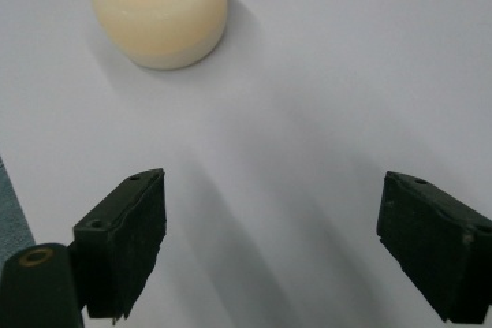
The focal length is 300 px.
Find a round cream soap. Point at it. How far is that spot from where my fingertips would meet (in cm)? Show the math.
Where the fingertips would meet: at (266, 186), depth ~ 11.2 cm
Round cream soap: at (160, 29), depth ~ 12.5 cm
Ahead = object depth - fingertip depth = 12.5 - 11.2 = 1.3 cm
Right of the fingertips ~ -4.4 cm
Down from the fingertips ~ -6.6 cm
Straight-line distance = sqrt(ahead**2 + right**2 + down**2) = sqrt(1.3**2 + (-4.4)**2 + (-6.6)**2) = 8.0 cm
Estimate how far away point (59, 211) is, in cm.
13.1
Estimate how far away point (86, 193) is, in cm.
13.3
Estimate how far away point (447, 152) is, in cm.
12.9
